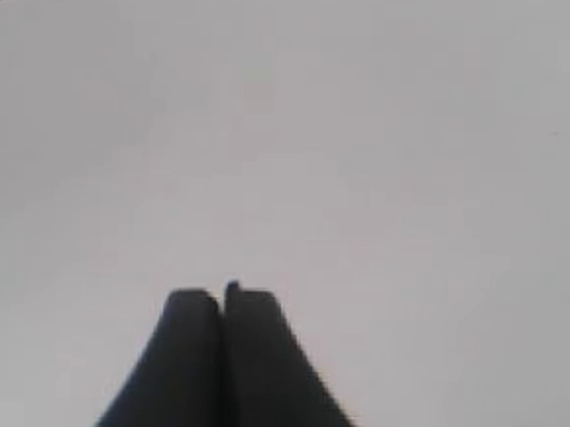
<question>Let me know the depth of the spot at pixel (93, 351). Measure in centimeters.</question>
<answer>Roughly 41.5 cm.</answer>
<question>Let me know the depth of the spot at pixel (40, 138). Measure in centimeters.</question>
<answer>Roughly 50.0 cm.</answer>
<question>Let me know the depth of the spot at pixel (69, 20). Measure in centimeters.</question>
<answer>Roughly 56.5 cm.</answer>
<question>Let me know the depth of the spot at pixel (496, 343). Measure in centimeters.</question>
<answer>Roughly 41.1 cm.</answer>
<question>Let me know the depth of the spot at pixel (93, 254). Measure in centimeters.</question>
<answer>Roughly 44.8 cm.</answer>
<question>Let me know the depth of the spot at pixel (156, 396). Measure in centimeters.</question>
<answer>Roughly 9.1 cm.</answer>
